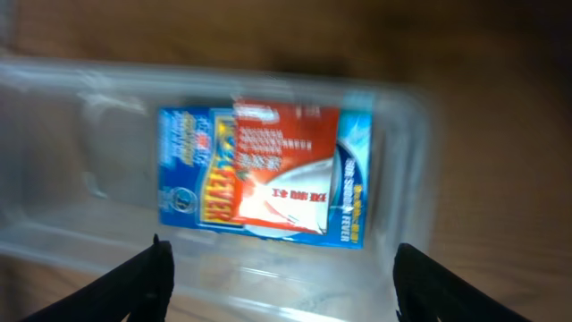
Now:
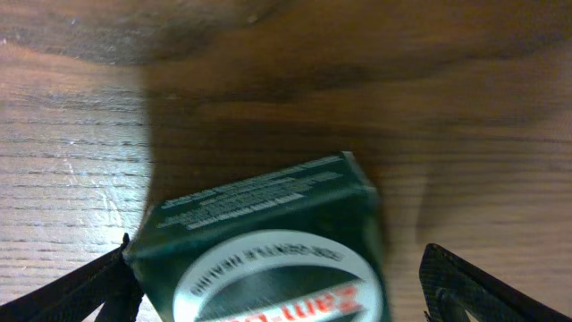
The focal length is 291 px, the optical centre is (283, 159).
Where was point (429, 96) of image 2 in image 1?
out of view
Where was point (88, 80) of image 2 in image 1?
out of view
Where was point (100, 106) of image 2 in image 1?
out of view
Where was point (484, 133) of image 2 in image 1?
out of view
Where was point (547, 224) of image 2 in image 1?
out of view
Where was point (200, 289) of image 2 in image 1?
out of view
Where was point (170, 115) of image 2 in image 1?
out of view
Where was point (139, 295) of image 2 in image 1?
on the gripper
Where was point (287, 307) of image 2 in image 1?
out of view
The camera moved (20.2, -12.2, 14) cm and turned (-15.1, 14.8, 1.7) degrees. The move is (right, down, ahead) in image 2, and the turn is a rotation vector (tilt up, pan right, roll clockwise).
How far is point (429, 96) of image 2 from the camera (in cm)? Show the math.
Same point in image 1: out of view, so can't triangulate
Estimated depth ≈ 8.5 cm
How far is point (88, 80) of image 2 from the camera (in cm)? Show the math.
Same point in image 1: out of view, so can't triangulate
Estimated depth ≈ 7.9 cm
